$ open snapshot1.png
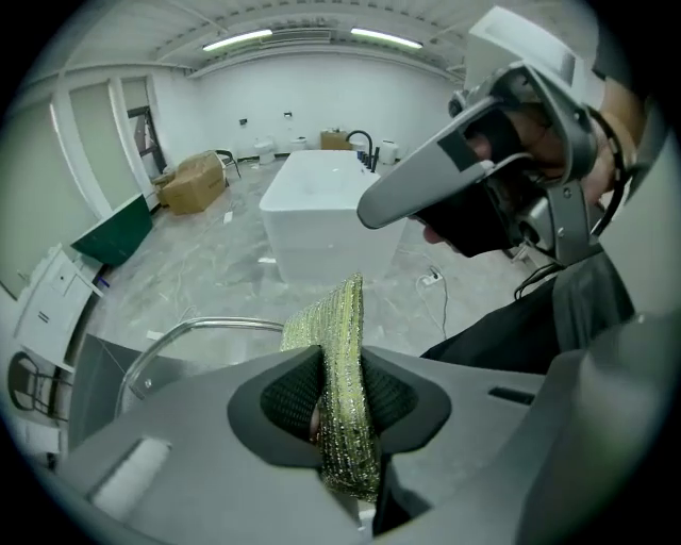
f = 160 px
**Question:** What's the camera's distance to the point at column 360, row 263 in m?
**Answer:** 1.02 m

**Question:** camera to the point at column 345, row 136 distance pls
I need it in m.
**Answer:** 2.93 m

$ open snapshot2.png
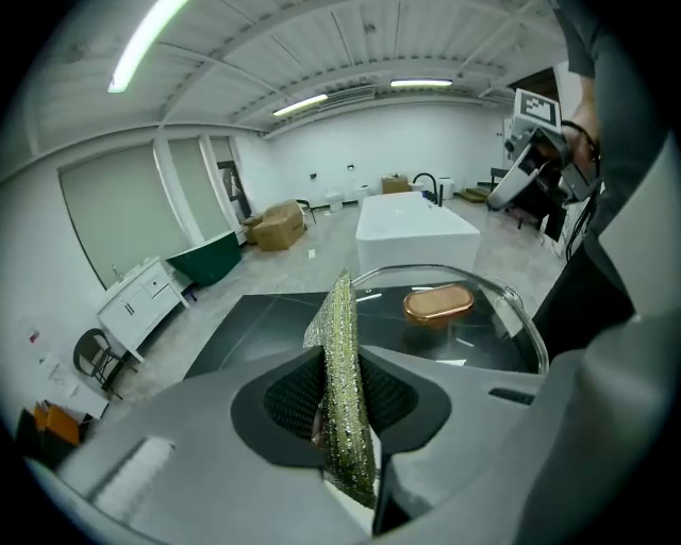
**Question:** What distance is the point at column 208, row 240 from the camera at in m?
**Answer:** 2.56 m

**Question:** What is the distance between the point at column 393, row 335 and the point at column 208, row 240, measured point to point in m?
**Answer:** 3.53 m

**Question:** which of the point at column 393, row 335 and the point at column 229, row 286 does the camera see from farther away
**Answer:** The point at column 229, row 286

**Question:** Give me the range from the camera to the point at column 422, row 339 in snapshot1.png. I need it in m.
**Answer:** 0.91 m

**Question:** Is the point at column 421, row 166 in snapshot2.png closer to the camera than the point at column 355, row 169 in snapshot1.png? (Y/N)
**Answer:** N

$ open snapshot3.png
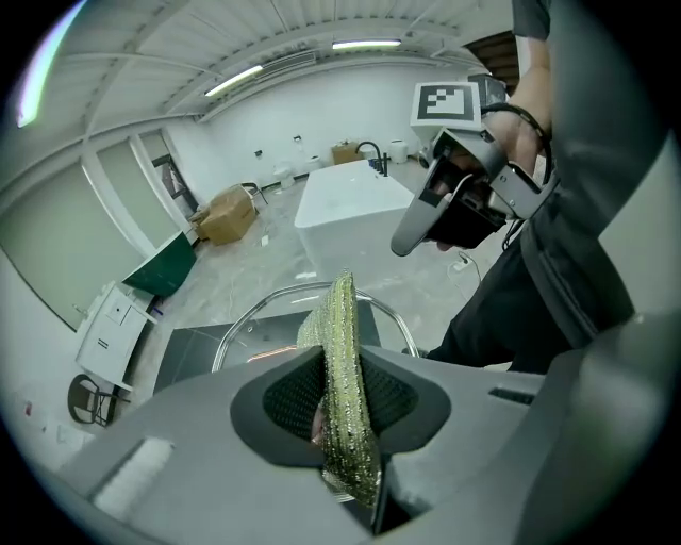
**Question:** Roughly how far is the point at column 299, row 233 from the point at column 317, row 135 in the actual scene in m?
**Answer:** 4.11 m

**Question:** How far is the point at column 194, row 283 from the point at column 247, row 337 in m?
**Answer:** 2.37 m

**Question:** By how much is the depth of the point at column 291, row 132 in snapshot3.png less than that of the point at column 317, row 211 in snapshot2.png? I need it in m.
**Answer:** 1.36 m

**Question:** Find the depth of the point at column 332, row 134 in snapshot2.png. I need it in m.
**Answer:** 3.64 m

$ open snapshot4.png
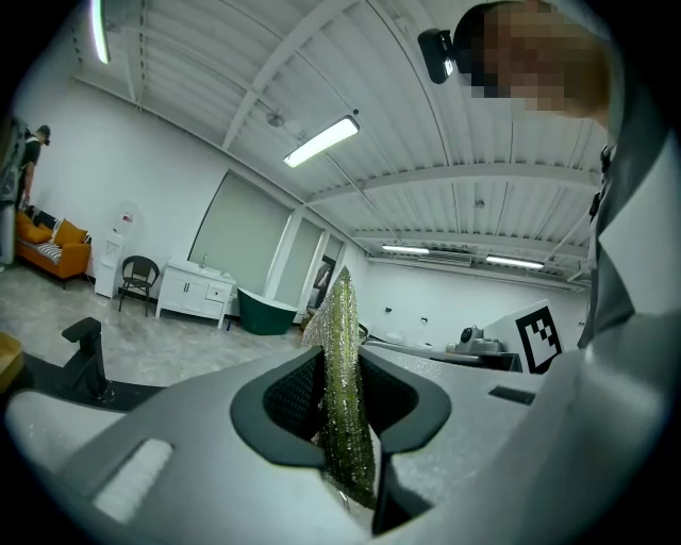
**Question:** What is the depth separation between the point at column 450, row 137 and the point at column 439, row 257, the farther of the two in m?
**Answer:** 2.60 m

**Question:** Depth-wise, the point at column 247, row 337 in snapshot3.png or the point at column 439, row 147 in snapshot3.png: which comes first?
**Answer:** The point at column 439, row 147 in snapshot3.png

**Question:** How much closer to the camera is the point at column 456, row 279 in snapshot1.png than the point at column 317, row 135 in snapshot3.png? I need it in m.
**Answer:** 2.18 m

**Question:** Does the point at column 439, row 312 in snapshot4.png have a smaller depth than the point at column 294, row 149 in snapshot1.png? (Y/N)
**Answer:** N

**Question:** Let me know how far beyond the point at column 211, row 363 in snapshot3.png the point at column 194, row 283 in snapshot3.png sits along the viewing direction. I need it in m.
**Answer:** 1.55 m

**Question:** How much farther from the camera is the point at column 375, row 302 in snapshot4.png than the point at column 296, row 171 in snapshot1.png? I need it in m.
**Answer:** 4.16 m

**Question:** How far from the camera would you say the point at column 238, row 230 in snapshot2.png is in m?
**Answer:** 3.18 m

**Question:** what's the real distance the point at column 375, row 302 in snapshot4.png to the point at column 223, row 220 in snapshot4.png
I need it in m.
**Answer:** 4.75 m

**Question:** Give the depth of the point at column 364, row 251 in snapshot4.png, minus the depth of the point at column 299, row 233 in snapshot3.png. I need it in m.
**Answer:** 4.58 m

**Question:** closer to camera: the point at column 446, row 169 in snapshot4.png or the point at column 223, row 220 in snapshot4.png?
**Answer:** The point at column 446, row 169 in snapshot4.png

